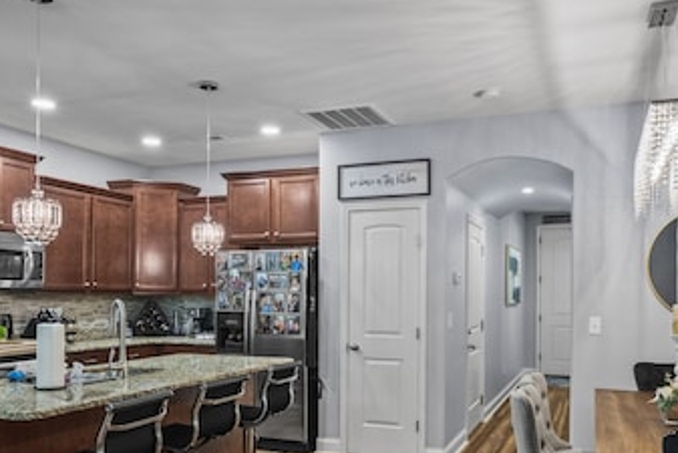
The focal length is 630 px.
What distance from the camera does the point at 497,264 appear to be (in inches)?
290

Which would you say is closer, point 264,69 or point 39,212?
point 39,212

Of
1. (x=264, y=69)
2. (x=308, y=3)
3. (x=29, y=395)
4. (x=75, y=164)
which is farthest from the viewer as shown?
(x=75, y=164)

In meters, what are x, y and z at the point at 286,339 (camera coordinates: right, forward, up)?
(-0.44, 5.28, -0.97)

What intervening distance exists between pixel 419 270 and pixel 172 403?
2337 mm

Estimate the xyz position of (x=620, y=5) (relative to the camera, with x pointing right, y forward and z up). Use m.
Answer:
(1.33, 3.03, 1.03)

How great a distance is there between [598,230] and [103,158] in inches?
191

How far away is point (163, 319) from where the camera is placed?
6.73 m

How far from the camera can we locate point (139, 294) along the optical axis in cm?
660

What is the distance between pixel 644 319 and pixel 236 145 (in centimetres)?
386

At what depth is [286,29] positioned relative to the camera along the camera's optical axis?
135 inches

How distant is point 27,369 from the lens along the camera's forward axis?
3325 mm

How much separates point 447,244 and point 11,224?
11.5 feet

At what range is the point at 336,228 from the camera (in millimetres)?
5395

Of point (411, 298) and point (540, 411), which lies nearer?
point (540, 411)

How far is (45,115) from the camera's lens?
514 cm

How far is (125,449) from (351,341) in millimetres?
2924

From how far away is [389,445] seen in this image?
502 cm

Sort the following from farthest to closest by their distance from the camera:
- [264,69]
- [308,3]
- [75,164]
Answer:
[75,164], [264,69], [308,3]

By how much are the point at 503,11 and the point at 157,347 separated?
440 cm

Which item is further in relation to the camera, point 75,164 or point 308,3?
point 75,164

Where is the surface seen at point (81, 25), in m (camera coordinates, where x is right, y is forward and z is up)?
(-1.31, 3.40, 1.02)

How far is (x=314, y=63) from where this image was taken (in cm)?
391
